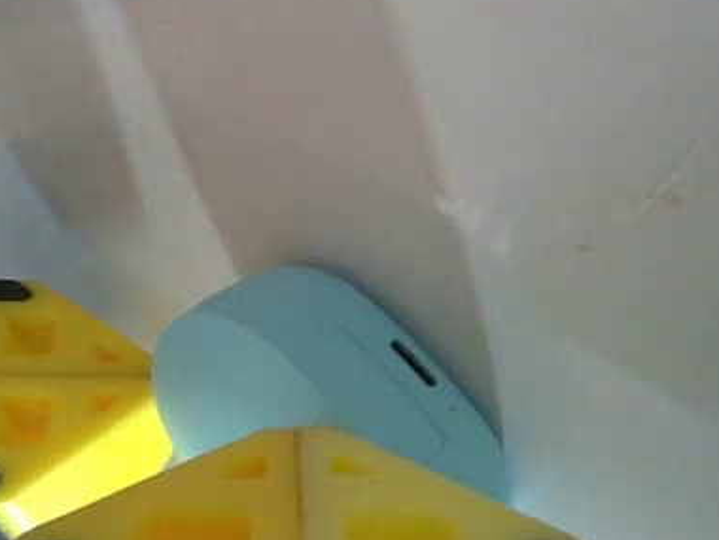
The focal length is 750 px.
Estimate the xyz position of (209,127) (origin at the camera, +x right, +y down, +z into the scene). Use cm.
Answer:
(-2.6, -2.4, 12.5)

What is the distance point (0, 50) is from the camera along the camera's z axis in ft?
0.512

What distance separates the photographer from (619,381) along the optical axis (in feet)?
0.326

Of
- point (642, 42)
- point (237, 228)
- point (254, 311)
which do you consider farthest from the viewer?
point (237, 228)

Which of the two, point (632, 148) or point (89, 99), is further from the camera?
point (89, 99)

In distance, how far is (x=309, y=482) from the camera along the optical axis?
77 mm

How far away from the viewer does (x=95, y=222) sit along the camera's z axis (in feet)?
0.528

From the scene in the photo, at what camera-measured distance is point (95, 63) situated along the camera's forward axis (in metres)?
0.137

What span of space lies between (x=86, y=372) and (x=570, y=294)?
8.9cm

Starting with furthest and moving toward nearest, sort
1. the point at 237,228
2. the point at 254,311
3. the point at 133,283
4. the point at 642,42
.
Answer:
the point at 133,283
the point at 237,228
the point at 254,311
the point at 642,42

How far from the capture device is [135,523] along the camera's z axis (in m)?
0.069

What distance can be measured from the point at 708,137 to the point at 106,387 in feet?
0.349

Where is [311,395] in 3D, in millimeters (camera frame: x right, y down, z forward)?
(-7, 16, 100)

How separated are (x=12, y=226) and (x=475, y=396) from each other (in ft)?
0.437

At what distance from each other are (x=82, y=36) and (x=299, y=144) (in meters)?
0.055

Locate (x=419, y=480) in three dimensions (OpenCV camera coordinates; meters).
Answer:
(0.006, 0.021, 0.079)

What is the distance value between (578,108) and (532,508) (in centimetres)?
6.3

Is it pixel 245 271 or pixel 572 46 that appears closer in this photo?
pixel 572 46

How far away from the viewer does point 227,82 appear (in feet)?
0.388

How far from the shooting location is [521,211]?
0.097m

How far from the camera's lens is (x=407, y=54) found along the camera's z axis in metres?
0.096

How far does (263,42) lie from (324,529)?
0.071m

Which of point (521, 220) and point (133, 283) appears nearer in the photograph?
point (521, 220)
